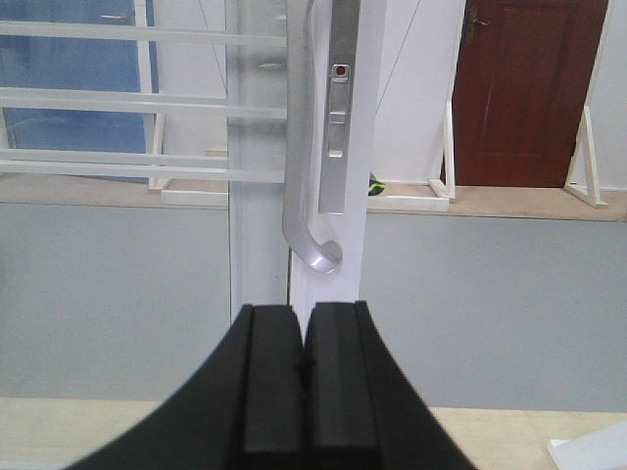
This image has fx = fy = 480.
At what distance from the camera does the handle seen at (296, 146) appear?
A. 2.66m
B. 1.49m
C. 0.84m
D. 0.47m

D.

Checking: how far is point (532, 446) from my camera right now?
A. 0.59m
B. 2.56m
C. 1.23m

C.

Say which is more distant from the camera: the lock plate seen at (336, 117) or point (450, 419).
A. the lock plate seen at (336, 117)
B. point (450, 419)

B.

Identify the one closer to the camera: point (501, 340) or point (465, 402).
A. point (465, 402)
B. point (501, 340)

A.

what is distance of point (287, 120) to the camera
A. 0.45m
B. 1.46m
C. 0.81m

A.

Looking at this photo, what's the depth of point (267, 178)?
A. 0.75m
B. 0.49m

B.

Please verify whether the lens is less than 5m from point (511, 244).
A. No
B. Yes

B.

